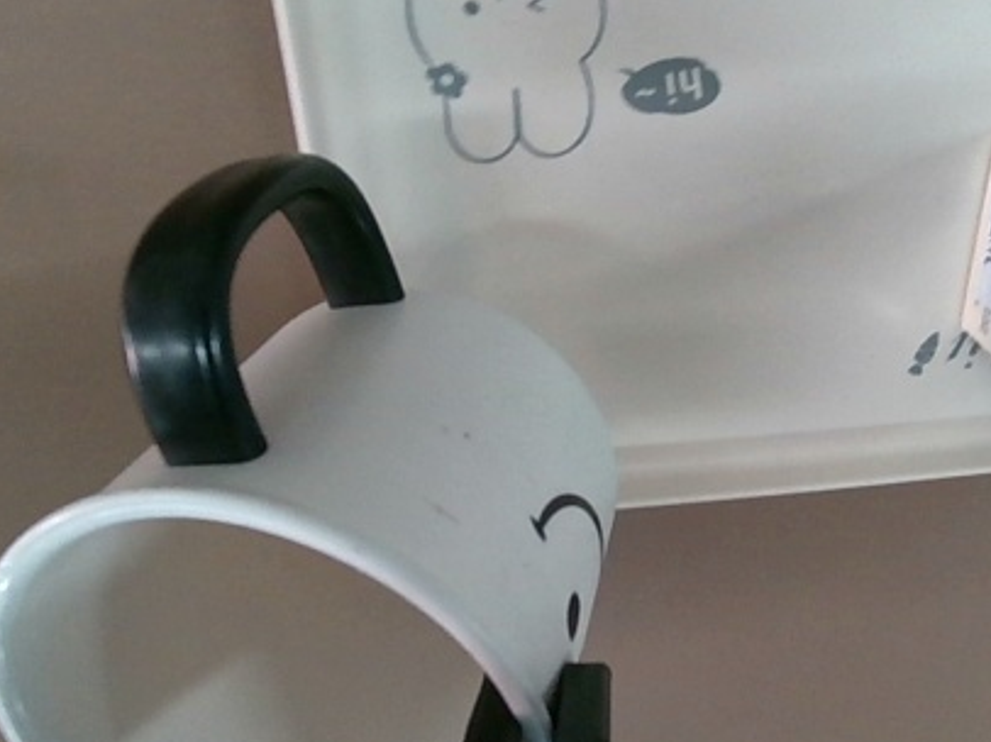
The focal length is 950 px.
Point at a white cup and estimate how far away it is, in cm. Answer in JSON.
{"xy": [179, 665], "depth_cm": 17.8}
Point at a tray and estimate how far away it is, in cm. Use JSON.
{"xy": [662, 50], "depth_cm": 26.0}
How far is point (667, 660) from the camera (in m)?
0.377
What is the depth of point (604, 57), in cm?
25.9
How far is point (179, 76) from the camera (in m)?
0.249
